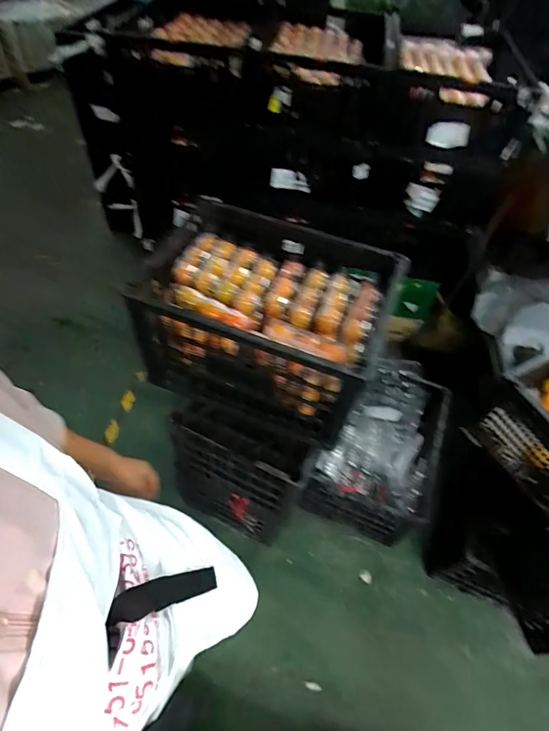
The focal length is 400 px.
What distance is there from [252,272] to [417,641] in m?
1.127

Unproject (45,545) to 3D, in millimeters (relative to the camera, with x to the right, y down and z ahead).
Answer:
(-134, 106, 235)

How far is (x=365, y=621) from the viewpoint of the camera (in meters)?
1.186

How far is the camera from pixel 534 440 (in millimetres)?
789

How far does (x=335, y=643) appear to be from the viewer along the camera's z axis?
115.7 cm

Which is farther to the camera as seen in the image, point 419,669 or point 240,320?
point 419,669

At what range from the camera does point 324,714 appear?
3.426ft

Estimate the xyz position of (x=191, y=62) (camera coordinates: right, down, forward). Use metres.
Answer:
(-0.262, -0.955, 1.260)

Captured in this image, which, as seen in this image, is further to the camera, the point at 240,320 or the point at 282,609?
the point at 282,609

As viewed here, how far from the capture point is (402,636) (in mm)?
1155

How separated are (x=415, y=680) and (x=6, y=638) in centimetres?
124.9

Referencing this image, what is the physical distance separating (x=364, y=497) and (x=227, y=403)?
55.1 cm

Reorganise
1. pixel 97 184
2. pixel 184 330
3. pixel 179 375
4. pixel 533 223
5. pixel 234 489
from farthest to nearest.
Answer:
pixel 97 184 → pixel 533 223 → pixel 234 489 → pixel 179 375 → pixel 184 330

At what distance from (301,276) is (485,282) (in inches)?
45.07

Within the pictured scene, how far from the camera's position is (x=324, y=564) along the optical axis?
1298 mm

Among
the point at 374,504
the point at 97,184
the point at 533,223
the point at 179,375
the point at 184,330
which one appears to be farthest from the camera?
the point at 97,184

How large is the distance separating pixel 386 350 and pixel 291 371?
138.1cm

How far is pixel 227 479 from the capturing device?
1.022m

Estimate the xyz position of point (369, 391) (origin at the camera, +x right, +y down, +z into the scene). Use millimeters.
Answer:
(363, 101, 1535)

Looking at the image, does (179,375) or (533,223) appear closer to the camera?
(179,375)

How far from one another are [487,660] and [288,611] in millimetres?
582

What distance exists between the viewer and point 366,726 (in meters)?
1.026

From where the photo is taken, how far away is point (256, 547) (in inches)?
51.07
